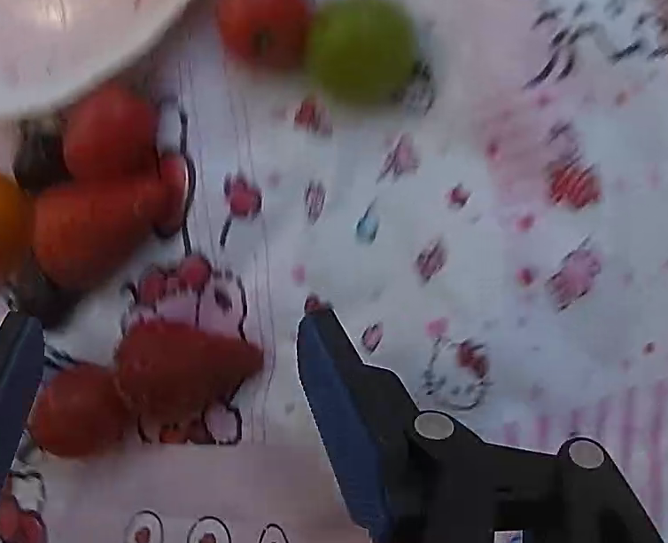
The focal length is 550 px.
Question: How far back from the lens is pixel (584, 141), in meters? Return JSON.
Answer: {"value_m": 0.132}

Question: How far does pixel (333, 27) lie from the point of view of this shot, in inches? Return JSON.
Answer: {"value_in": 5.4}

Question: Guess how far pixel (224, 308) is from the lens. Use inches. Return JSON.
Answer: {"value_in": 6.4}

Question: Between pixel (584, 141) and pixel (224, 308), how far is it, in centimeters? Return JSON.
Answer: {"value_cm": 11.3}

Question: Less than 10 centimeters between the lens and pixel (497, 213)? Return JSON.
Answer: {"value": false}

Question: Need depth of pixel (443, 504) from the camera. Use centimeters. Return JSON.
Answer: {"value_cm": 7.1}

